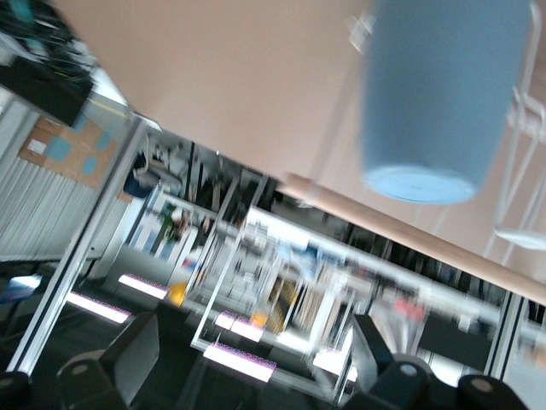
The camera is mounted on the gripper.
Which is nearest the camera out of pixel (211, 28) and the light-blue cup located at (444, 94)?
the light-blue cup located at (444, 94)
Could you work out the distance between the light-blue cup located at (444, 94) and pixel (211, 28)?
approx. 13 inches
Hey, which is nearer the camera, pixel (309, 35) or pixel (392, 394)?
pixel (392, 394)
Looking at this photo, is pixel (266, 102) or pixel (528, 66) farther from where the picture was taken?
pixel (266, 102)
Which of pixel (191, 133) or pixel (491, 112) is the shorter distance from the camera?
pixel (491, 112)
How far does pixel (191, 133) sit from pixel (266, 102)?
approx. 14 inches
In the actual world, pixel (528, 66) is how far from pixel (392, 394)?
approx. 11 inches
